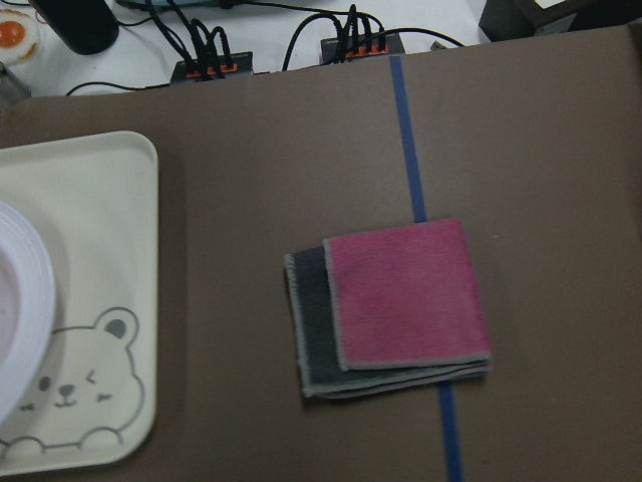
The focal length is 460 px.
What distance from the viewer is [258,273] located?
368 millimetres

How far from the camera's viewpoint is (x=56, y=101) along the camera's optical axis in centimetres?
42.5

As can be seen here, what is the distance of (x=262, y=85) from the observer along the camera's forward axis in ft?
1.409

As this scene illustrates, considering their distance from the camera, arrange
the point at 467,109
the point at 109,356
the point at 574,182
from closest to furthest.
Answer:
1. the point at 109,356
2. the point at 574,182
3. the point at 467,109

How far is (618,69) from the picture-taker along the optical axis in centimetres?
41.3

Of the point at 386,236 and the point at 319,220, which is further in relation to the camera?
the point at 319,220

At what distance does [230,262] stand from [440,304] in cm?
16.6

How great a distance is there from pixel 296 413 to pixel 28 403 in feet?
0.651

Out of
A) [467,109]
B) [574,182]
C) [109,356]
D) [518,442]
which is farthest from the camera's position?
[467,109]

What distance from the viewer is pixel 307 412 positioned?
33.1 centimetres

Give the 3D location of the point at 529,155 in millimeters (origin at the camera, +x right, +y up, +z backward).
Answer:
(175, 71, -389)

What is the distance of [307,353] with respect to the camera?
0.332 meters

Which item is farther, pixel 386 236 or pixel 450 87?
pixel 450 87

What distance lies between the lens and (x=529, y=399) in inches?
12.82

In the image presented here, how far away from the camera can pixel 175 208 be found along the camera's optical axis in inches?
15.39

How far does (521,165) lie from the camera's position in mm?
386

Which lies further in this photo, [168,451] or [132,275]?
[132,275]

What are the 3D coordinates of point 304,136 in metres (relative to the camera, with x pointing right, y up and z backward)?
(-0.015, 0.091, -0.408)

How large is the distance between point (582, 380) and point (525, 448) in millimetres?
64

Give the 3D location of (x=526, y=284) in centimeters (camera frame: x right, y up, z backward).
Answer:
(15.6, -3.4, -35.2)

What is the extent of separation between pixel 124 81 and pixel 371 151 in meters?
0.353

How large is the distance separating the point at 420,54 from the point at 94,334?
371 millimetres

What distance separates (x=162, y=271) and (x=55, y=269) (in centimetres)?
8.8
